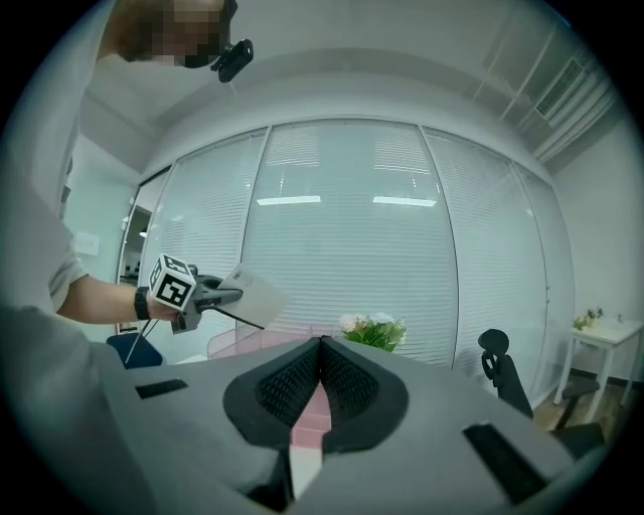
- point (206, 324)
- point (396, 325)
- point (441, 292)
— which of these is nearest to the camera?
point (396, 325)

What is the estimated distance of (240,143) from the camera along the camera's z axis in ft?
3.096

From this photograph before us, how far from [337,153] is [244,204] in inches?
25.11

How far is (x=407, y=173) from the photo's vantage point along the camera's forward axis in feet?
2.473

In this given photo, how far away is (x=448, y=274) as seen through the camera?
625 mm

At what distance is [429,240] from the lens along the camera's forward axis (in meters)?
0.667

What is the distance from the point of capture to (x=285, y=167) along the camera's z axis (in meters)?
0.824

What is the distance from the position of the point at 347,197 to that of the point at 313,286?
475 mm

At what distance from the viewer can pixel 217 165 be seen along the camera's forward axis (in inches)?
35.97

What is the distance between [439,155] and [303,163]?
92.7 centimetres

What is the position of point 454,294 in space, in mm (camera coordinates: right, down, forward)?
(654, 183, 602)

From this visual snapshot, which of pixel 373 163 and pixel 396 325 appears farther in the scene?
pixel 373 163

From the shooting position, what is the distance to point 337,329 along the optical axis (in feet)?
1.767

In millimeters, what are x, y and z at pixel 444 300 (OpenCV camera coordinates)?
(589, 208, 603)

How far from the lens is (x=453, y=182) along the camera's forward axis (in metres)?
0.723

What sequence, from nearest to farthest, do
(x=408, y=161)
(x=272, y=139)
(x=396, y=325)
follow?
(x=396, y=325) < (x=408, y=161) < (x=272, y=139)

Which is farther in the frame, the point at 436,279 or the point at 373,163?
the point at 373,163

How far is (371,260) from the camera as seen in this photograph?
67.4 centimetres

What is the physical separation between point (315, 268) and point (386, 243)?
1.162 ft

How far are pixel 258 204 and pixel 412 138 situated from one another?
1.133 meters

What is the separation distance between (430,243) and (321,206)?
0.580m

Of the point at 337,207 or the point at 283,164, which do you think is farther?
the point at 283,164

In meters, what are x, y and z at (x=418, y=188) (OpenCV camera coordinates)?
(0.539, -0.387, 0.729)
